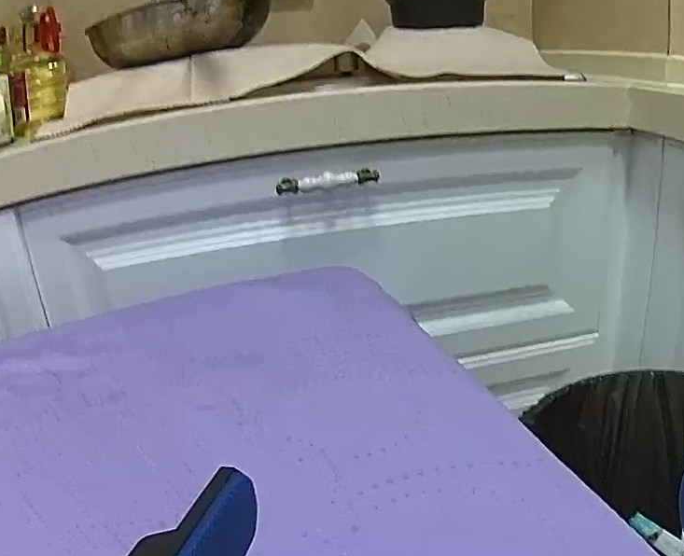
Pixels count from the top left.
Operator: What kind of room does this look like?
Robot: A kitchen
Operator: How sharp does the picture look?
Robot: Somewhat soft and grainy
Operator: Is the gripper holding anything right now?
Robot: Nothing that can be seen
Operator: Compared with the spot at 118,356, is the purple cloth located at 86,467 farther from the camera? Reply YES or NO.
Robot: NO
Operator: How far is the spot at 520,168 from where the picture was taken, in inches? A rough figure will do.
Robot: 27in
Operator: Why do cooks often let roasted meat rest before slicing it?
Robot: Resting helps the meat keep more of its juices when it is cut.
